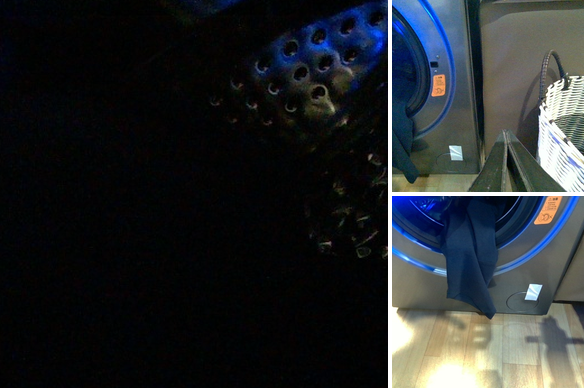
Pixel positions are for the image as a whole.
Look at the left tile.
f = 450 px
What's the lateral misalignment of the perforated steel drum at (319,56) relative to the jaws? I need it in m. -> right by 0.109 meters
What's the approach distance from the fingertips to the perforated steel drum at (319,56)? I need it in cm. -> 23.0 centimeters
